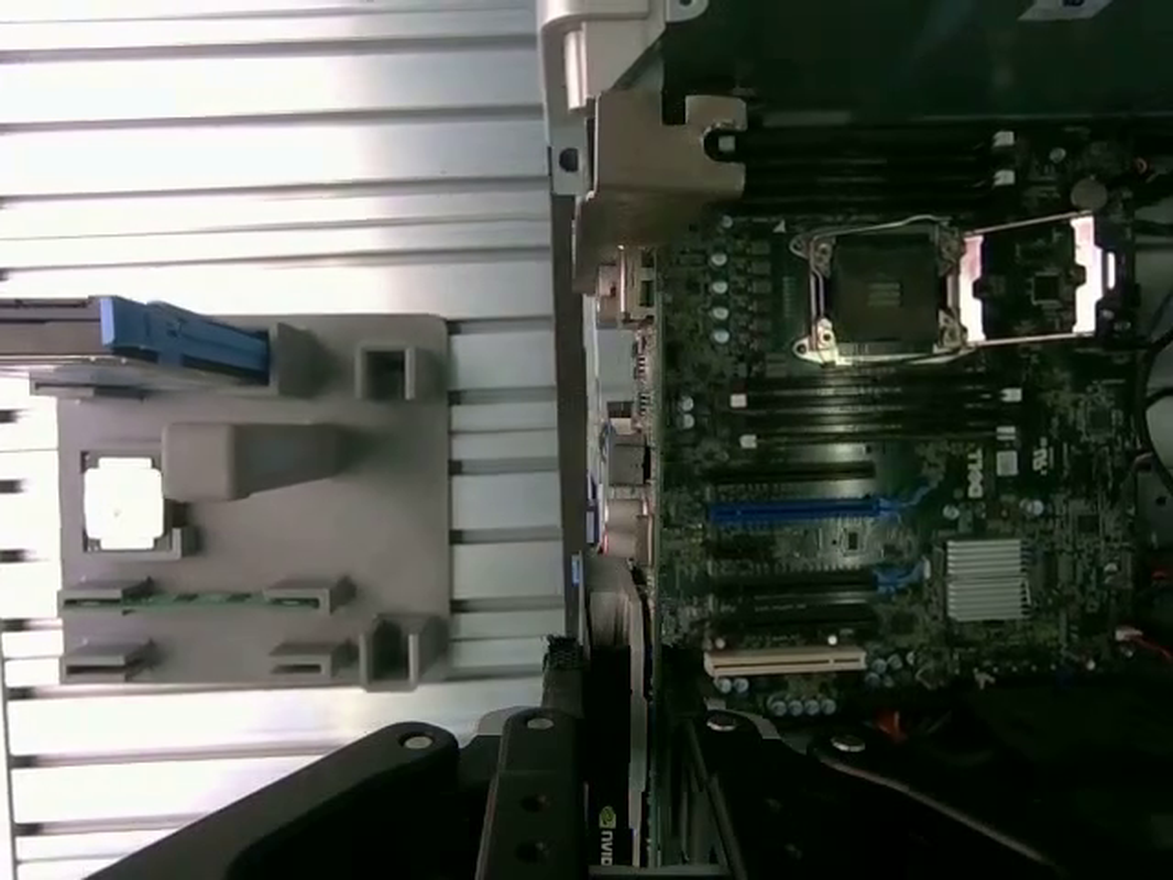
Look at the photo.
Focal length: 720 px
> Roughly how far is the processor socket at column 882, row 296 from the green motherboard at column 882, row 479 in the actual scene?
approximately 0.100 m
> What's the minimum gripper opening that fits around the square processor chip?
approximately 0.045 m
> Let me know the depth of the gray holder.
approximately 0.366 m
